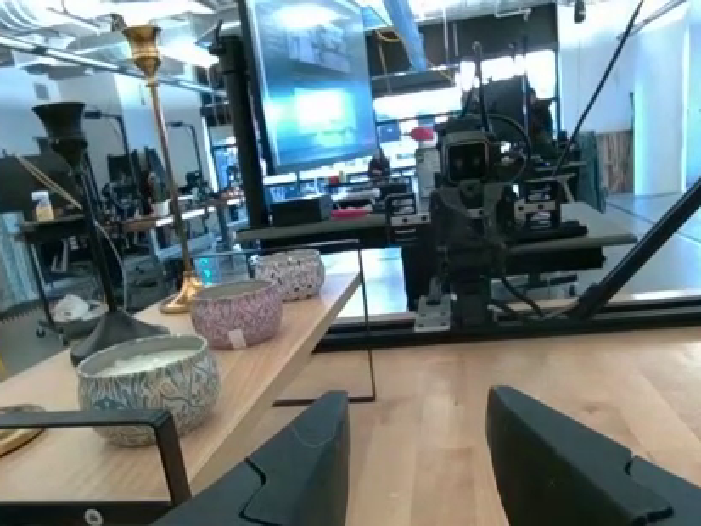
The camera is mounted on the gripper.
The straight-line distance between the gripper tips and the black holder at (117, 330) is thirty-three centimetres.
